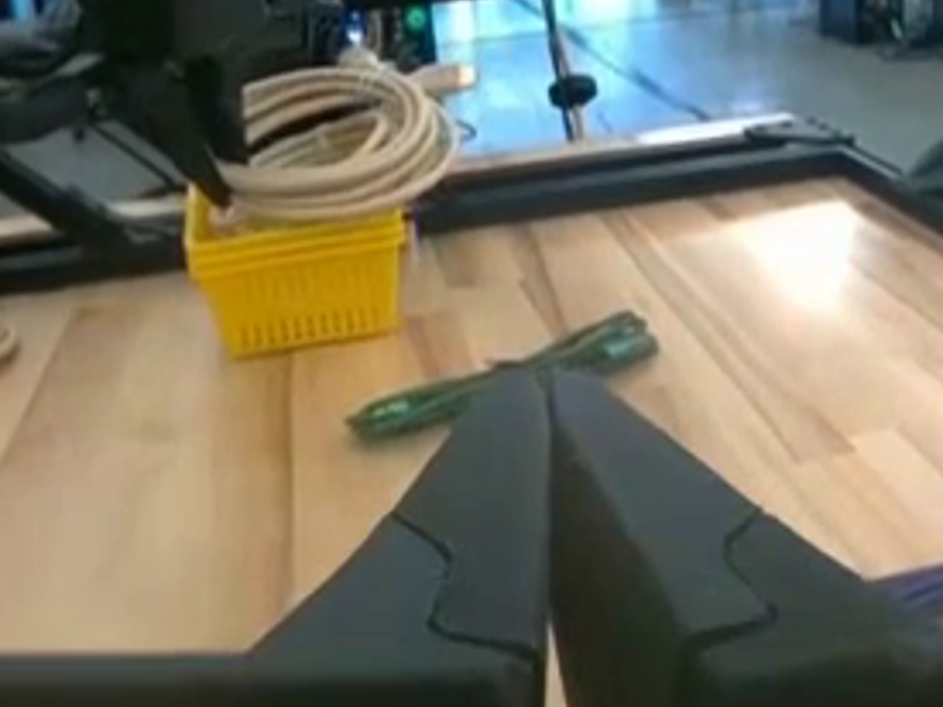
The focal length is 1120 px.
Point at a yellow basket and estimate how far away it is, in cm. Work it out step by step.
Position in the image: (293, 279)
Opposite edges: (189, 271), (397, 287)
Size in the image = sqrt((397 - 189)**2 + (287 - 271)**2) = 209 px
True size ~ 11.0 cm
Distance = focal length * true size / size in the image = 1120 * 11.0 / 209 = 58.9 cm
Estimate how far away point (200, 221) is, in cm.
60.0
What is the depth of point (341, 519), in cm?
45.0
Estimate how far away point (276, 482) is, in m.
0.485
